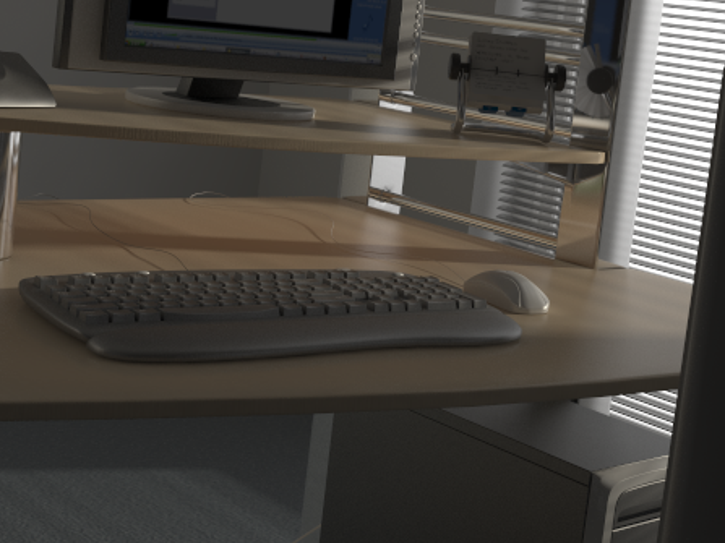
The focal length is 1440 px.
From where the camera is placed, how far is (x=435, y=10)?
2156mm

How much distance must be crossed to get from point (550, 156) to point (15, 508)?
1.50m

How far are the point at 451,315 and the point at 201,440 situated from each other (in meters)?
2.00

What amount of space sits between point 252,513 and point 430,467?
1.19 metres

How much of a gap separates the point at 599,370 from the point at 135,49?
0.68 metres

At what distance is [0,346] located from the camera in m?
1.23

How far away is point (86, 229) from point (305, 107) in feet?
1.06

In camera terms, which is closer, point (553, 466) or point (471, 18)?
point (553, 466)

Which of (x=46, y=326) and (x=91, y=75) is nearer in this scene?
(x=46, y=326)

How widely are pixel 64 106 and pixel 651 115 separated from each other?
1.74 meters

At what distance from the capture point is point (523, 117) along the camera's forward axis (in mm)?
2034

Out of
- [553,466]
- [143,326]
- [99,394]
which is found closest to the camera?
[99,394]

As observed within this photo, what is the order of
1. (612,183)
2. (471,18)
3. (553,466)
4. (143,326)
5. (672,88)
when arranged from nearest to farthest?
(143,326), (553,466), (612,183), (471,18), (672,88)

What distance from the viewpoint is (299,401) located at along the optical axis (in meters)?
1.18

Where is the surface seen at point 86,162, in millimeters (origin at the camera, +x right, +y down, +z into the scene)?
(-672, -267, 3529)

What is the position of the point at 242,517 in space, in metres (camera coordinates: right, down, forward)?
(-0.24, 0.49, 2.92)

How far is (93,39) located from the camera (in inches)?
65.7

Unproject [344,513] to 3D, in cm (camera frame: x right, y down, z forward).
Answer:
(-2, 32, 196)

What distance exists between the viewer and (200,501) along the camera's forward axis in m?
2.98

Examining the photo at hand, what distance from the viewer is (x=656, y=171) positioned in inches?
116

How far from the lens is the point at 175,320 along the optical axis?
1.31 metres

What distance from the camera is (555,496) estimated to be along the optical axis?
1670mm

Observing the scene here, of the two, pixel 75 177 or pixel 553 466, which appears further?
pixel 75 177
